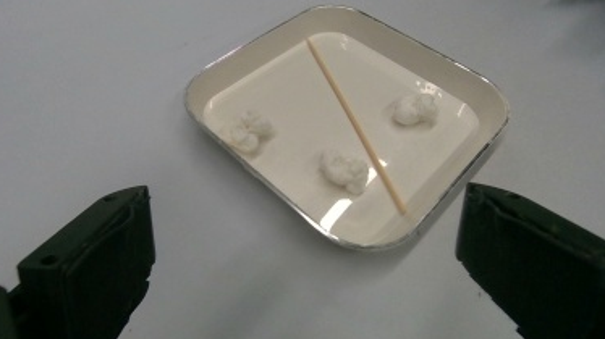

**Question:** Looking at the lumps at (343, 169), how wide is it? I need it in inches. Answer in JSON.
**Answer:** {"answer_in": 0.9}

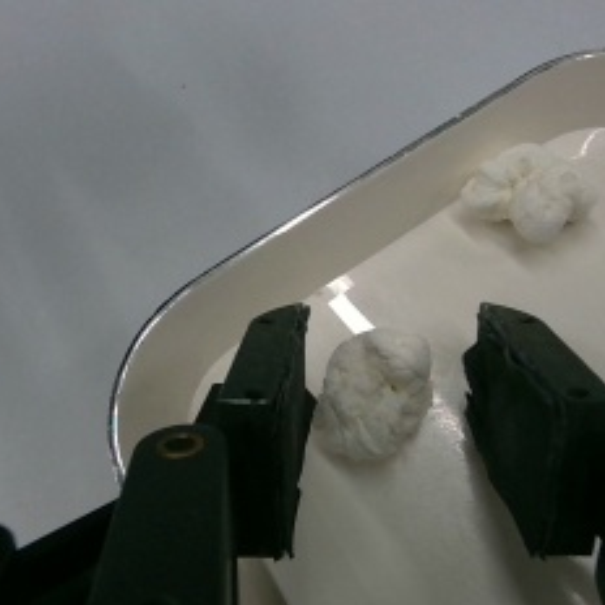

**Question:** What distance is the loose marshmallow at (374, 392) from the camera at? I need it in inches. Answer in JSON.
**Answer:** {"answer_in": 4.2}

